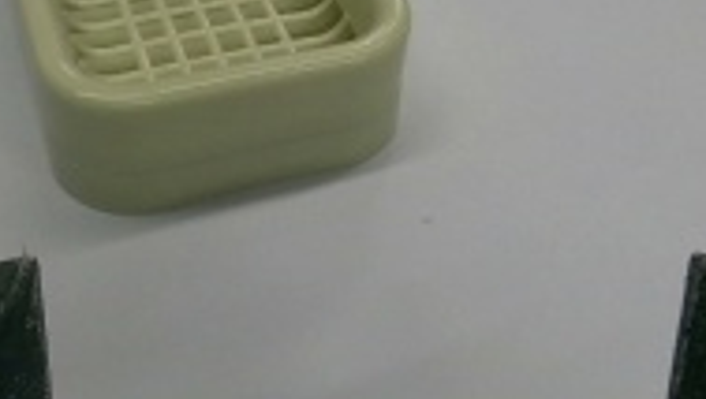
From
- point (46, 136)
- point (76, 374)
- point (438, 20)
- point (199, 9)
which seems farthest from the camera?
point (438, 20)

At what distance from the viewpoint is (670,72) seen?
0.764ft

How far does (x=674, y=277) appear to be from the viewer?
0.187m

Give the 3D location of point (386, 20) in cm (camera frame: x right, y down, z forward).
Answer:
(0.7, -3.9, 18.2)

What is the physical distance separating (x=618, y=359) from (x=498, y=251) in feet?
0.111

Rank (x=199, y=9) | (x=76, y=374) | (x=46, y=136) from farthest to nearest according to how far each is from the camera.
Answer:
(x=199, y=9) > (x=46, y=136) > (x=76, y=374)

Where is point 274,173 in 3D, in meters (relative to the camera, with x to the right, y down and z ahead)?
(-0.019, -0.006, 0.187)

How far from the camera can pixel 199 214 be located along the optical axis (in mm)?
182

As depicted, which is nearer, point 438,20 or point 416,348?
point 416,348

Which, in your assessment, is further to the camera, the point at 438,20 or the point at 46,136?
the point at 438,20

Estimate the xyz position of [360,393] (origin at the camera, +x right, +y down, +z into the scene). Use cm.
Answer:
(0.1, 3.8, 15.9)

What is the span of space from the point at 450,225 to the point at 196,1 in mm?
84

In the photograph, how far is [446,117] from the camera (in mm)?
211

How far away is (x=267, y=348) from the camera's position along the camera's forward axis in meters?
0.162

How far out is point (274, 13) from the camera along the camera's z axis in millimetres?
205

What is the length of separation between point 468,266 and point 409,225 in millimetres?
17

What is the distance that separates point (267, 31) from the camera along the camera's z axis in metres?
0.203

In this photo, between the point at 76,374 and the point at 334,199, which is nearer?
the point at 76,374

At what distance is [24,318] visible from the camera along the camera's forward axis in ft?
0.287

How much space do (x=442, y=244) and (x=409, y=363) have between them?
0.106 feet

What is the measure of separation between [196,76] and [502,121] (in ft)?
0.276

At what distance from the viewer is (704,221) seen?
0.199 metres

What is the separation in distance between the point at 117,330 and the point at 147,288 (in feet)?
0.037
